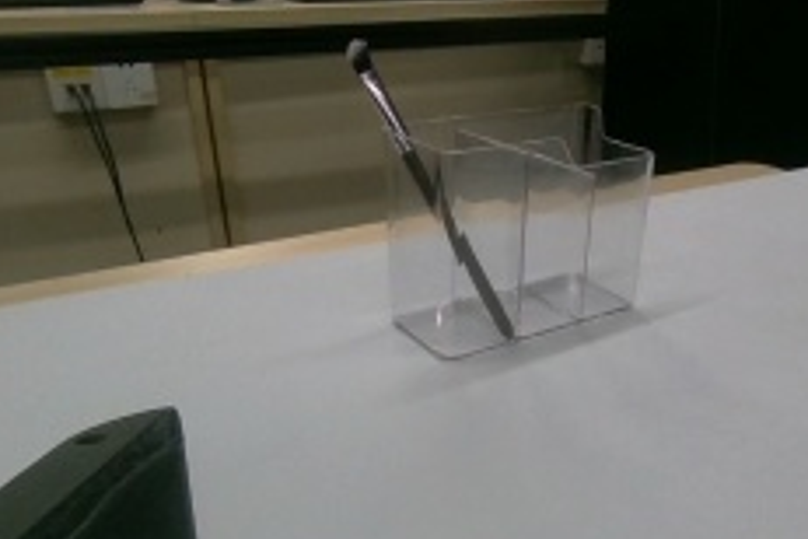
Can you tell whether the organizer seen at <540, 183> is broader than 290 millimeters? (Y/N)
N.

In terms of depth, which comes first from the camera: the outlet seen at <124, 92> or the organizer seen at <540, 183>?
It looks like the organizer is nearer.

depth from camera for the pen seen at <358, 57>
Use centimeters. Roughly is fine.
About 34 centimeters from the camera.

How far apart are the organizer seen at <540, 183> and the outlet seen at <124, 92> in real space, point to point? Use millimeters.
That's roughly 1217 millimeters.

